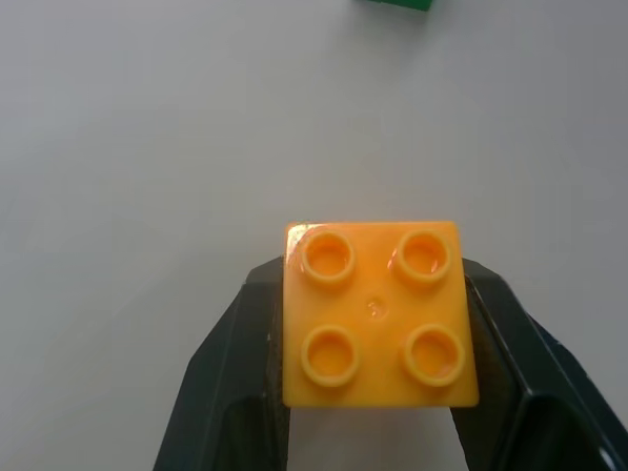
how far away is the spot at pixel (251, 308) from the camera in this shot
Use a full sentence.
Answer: The z-distance from the camera to the spot at pixel (251, 308) is 2.8 in.
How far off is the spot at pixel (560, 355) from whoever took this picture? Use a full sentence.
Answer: From the lens, the spot at pixel (560, 355) is about 2.4 in away.
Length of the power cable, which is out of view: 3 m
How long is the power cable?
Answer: 3 m
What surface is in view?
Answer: A plain, light grey surface
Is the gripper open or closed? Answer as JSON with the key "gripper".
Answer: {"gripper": "closed"}
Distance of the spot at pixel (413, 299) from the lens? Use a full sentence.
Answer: The camera depth at the spot at pixel (413, 299) is 2.9 in.
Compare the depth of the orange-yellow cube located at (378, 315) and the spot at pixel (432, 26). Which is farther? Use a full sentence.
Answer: Of the two, the orange-yellow cube located at (378, 315) and the spot at pixel (432, 26), the farther is the spot at pixel (432, 26).
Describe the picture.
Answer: An orange-yellow toy block with four round studs sits between two dark gripper fingers over a plain grey surface, with a bit of something green at the top edge.
